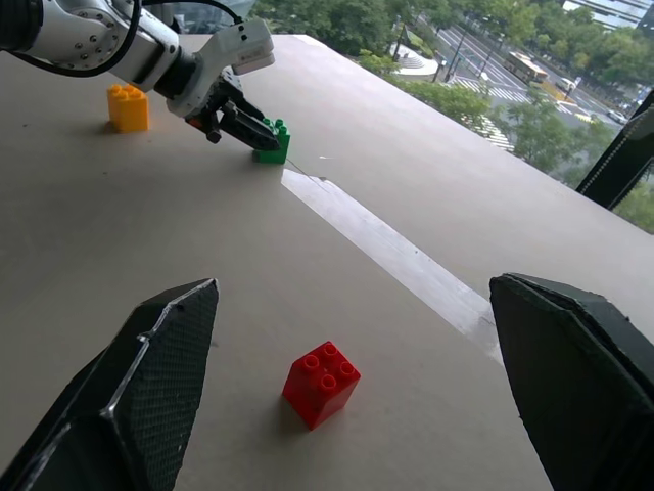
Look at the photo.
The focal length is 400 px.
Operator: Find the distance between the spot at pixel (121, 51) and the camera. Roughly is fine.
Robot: 32cm
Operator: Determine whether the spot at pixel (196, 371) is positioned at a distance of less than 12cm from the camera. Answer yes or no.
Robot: Yes
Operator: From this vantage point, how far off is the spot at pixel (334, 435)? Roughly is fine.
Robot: 24cm
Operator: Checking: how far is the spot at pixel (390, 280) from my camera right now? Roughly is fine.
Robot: 36cm
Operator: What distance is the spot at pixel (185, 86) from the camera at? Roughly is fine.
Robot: 38cm
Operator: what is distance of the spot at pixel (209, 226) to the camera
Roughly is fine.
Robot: 36cm
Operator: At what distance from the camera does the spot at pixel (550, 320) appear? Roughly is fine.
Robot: 7cm
